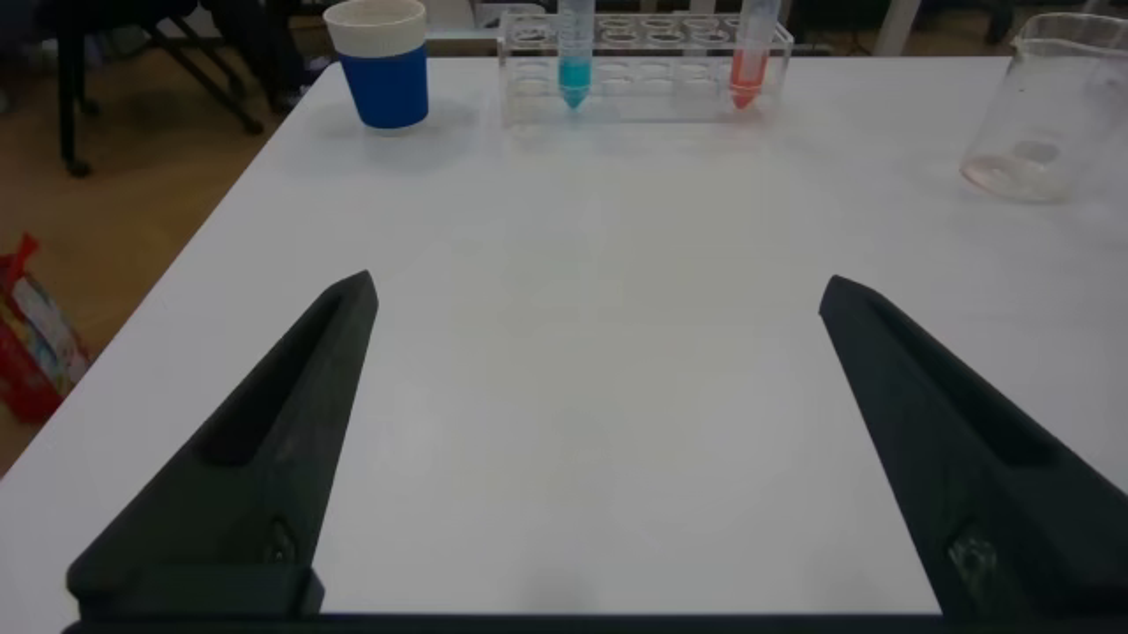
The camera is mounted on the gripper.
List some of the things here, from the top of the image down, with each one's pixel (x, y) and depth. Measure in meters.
- tube with blue liquid: [575, 25]; 0.444 m
- tube with red liquid: [753, 29]; 0.448 m
- blue and white cup: [379, 44]; 0.425 m
- clear plastic tube rack: [645, 67]; 0.577 m
- glass beaker: [1063, 94]; 0.360 m

